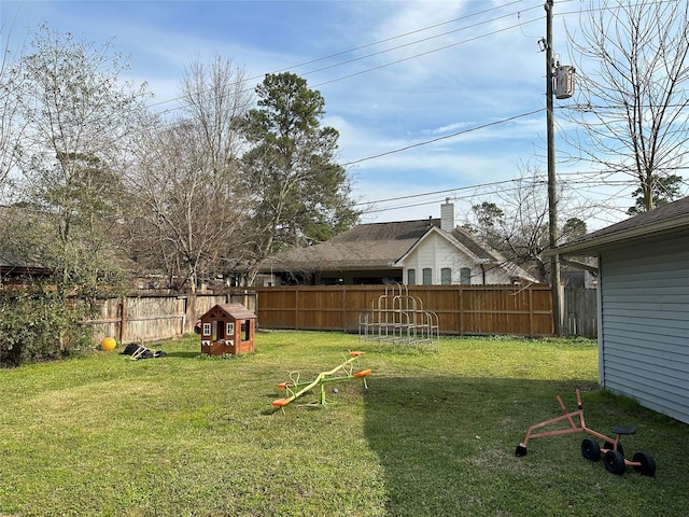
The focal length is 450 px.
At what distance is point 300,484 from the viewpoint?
345 centimetres

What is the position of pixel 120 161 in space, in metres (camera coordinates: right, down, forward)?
(-5.86, -2.54, 11.80)

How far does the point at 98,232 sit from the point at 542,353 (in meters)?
10.7

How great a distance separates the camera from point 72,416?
5402 mm

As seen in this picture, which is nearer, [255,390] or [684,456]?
[684,456]

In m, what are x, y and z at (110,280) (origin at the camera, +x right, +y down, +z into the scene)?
(-5.60, 0.53, 10.82)

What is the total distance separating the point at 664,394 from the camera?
5340 mm

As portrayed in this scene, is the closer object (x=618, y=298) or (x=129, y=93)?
(x=618, y=298)

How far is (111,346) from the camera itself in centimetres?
1072

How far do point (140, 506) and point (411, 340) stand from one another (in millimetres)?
8402

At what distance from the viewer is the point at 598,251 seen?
6762mm

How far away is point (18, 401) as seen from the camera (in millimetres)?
6168

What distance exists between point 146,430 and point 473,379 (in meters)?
5.03

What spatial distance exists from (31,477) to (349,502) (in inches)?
100

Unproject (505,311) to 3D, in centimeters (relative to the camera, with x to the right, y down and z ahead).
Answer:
(490, 162, 1377)

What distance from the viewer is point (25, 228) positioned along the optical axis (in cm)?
931

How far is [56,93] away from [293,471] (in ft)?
33.1

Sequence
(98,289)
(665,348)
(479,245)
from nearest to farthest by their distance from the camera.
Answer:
(665,348), (98,289), (479,245)

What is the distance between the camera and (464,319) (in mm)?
14297

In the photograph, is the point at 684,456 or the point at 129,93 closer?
the point at 684,456

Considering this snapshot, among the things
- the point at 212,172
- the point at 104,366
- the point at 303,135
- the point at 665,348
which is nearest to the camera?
the point at 665,348

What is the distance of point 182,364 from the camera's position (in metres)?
9.13

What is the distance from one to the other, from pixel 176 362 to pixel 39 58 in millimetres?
7051
